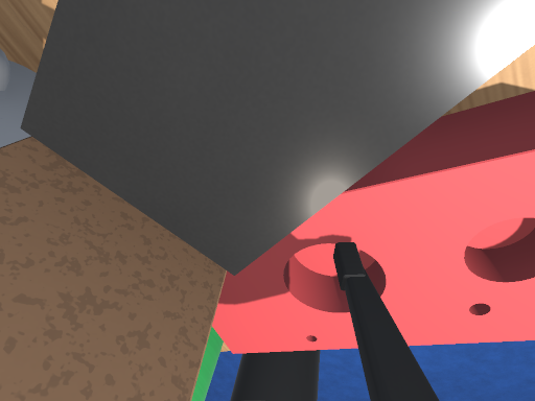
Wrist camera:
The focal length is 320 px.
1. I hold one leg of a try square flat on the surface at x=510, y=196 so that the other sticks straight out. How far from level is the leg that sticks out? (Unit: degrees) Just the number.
90
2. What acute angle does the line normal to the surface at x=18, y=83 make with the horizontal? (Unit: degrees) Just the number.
2
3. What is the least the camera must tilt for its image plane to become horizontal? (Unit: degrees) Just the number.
37
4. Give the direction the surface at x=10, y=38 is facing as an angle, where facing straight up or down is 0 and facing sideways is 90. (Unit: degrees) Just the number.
0
